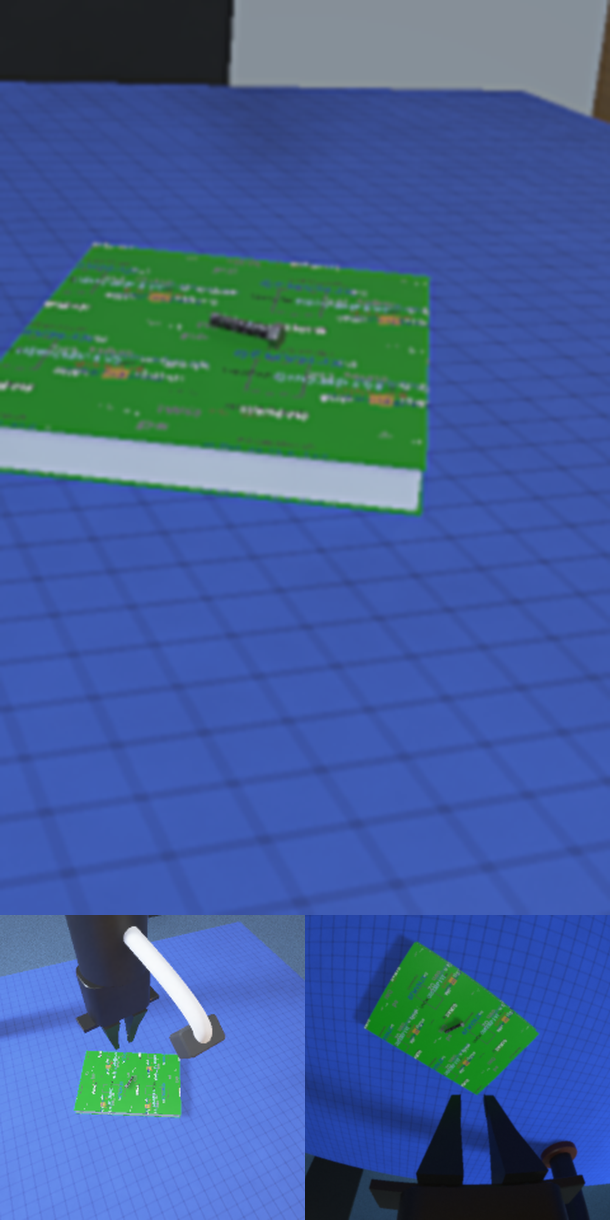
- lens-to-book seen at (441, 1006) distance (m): 0.296
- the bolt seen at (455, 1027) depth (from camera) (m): 0.306
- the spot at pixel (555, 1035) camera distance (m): 0.334
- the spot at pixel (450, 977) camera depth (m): 0.273
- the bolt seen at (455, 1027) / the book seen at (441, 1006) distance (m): 0.032
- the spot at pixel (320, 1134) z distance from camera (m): 0.481
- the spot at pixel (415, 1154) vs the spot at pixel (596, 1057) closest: spot at pixel (596, 1057)
